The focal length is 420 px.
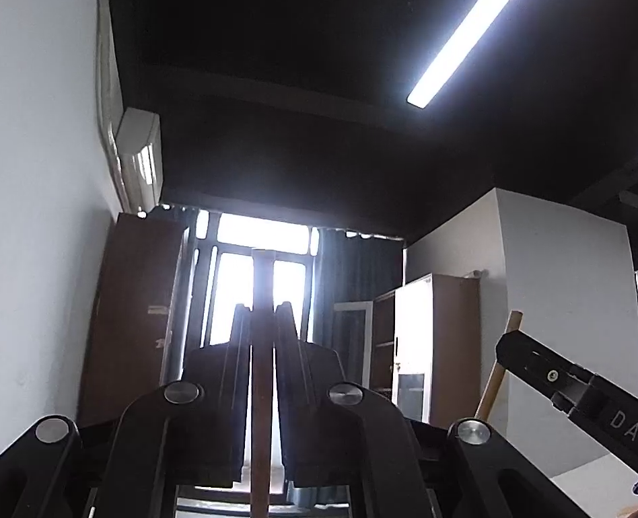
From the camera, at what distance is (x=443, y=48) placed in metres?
1.444

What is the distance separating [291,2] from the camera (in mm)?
1655

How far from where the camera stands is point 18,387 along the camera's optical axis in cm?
101.9

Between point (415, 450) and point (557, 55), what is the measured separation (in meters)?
2.253

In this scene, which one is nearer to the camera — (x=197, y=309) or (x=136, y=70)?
(x=136, y=70)

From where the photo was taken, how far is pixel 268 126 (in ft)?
8.209

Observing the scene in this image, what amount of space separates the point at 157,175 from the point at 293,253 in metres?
1.320

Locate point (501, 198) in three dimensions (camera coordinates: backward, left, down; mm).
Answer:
(-2335, -1118, -336)

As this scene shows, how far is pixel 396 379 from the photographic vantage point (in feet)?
8.112

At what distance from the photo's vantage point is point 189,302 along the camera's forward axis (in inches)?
117.69

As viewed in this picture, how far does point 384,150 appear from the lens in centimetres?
268.3

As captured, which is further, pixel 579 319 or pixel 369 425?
pixel 579 319

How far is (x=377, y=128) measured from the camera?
2505 millimetres

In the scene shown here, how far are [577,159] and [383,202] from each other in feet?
5.004

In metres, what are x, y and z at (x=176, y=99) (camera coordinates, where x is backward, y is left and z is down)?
(-2.266, 0.850, -0.964)

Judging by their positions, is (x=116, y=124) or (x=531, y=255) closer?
(x=116, y=124)

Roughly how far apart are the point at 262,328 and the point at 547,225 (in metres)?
2.732

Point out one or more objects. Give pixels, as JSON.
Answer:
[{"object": "dark stick", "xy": [260, 443]}, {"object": "bright window", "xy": [233, 288]}]
